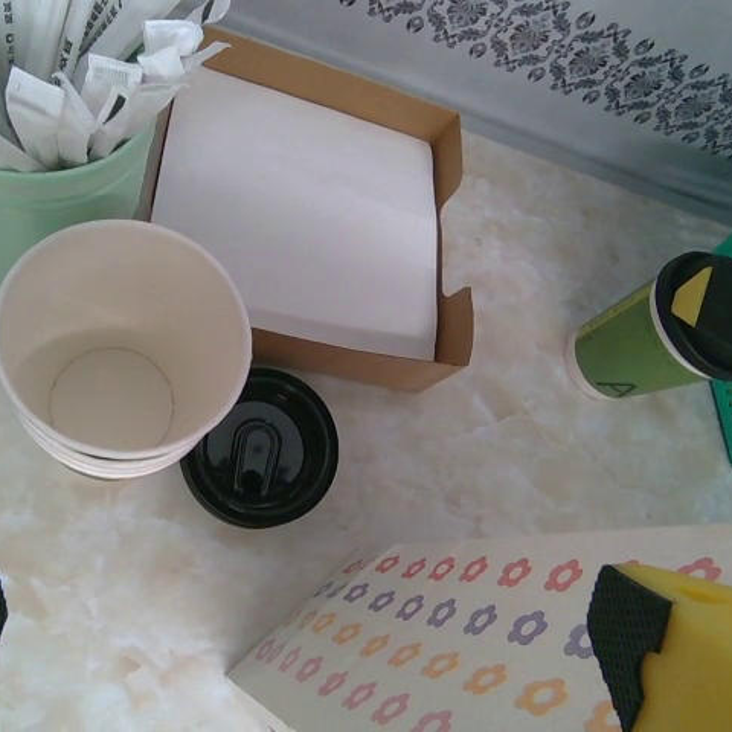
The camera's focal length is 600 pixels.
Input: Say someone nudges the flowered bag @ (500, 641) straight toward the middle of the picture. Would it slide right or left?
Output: left
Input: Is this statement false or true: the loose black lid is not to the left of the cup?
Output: false
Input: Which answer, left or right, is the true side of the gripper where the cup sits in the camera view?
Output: right
